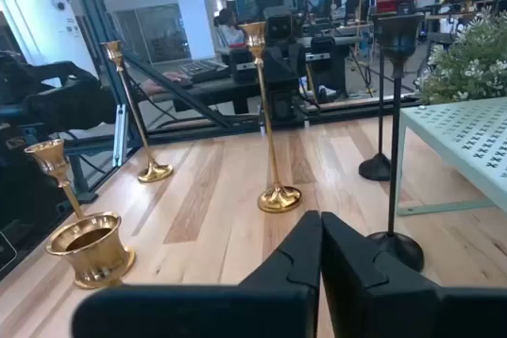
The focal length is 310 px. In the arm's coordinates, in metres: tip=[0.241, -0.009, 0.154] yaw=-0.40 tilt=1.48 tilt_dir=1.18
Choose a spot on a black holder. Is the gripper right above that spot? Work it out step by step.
Black holder: at (395, 27)
Going straight down, the gripper lands: below the picture
Error right in the picture ≈ 0.068 m
Error up in the picture ≈ 0.149 m
Picture right, in the arm's axes = (cos(yaw), sin(yaw)) = (cos(-0.40), sin(-0.40)) = (0.921, -0.389)
Picture up, in the arm's axes = (-sin(yaw), cos(yaw)) = (0.389, 0.921)
Move = error right · picture right + error up · picture up = 0.068 · (0.921, -0.389) + 0.149 · (0.389, 0.921) = (0.121, 0.111) m
New position = tip + move = (0.241, -0.009) + (0.121, 0.111) = (0.362, 0.102) m
Length of the move = √(0.121² + 0.111²) = 0.164 m
Lined up (within 0.02 m)? 0.164 ≥ 0.02, so no
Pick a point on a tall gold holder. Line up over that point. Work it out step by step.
Tall gold holder: at (278, 199)
Going straight down, the gripper lands: below the picture
Error right in the picture ≈ -0.047 m
Error up in the picture ≈ 0.290 m
Picture right, in the arm's axes = (cos(yaw), sin(yaw)) = (cos(-0.40), sin(-0.40)) = (0.921, -0.389)
Picture up, in the arm's axes = (-sin(yaw), cos(yaw)) = (0.389, 0.921)
Move = error right · picture right + error up · picture up = -0.047 · (0.921, -0.389) + 0.290 · (0.389, 0.921) = (0.070, 0.285) m
New position = tip + move = (0.241, -0.009) + (0.070, 0.285) = (0.311, 0.276) m
Length of the move = √(0.070² + 0.285²) = 0.293 m
Lined up already (within 0.02 m)? 0.293 ≥ 0.02, so no
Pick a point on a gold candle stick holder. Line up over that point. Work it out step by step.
Gold candle stick holder: at (84, 241)
Going straight down, the gripper lands: below the picture
Error right in the picture ≈ -0.268 m
Error up in the picture ≈ 0.195 m
Picture right, in the arm's axes = (cos(yaw), sin(yaw)) = (cos(-0.40), sin(-0.40)) = (0.921, -0.389)
Picture up, in the arm's axes = (-sin(yaw), cos(yaw)) = (0.389, 0.921)
Move = error right · picture right + error up · picture up = -0.268 · (0.921, -0.389) + 0.195 · (0.389, 0.921) = (-0.171, 0.284) m
New position = tip + move = (0.241, -0.009) + (-0.171, 0.284) = (0.070, 0.275) m
Length of the move = √((-0.171)² + 0.284²) = 0.332 m
Lined up already (within 0.02 m)? 0.332 ≥ 0.02, so no
